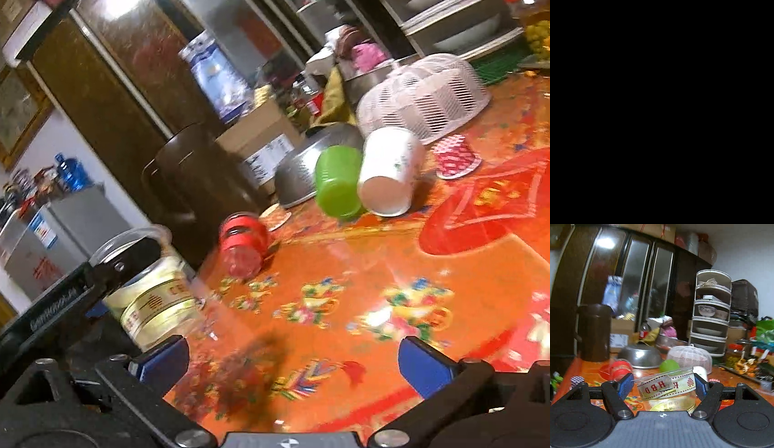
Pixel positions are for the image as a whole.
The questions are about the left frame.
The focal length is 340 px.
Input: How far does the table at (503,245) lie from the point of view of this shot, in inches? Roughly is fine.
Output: 7
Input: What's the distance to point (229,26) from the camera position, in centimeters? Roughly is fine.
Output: 113
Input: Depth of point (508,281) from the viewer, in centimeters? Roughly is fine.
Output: 16
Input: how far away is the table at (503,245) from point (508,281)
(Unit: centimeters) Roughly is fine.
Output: 4
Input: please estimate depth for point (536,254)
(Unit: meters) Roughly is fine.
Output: 0.16
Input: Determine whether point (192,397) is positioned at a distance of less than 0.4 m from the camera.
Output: Yes.
